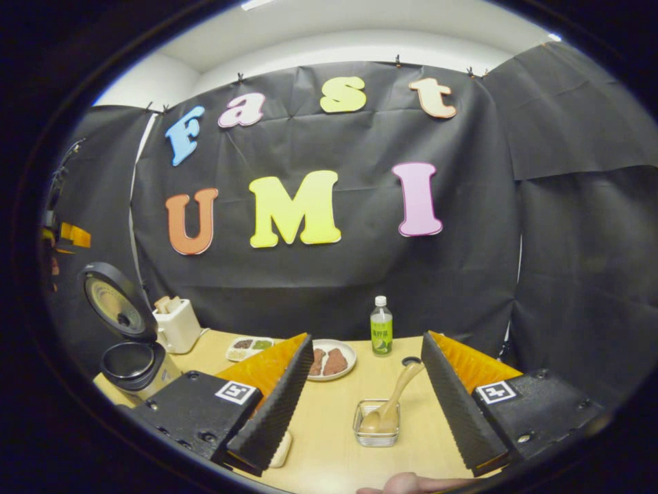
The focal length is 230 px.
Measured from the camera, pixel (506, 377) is 60 mm away.
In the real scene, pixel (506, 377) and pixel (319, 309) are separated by 791 mm, point to point.
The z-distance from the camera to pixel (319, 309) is 816 mm.
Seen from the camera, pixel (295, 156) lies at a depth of 804 mm.
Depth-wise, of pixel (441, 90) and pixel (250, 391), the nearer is pixel (250, 391).
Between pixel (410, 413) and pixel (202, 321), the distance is 937 mm.
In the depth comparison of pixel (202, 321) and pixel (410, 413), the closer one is pixel (410, 413).
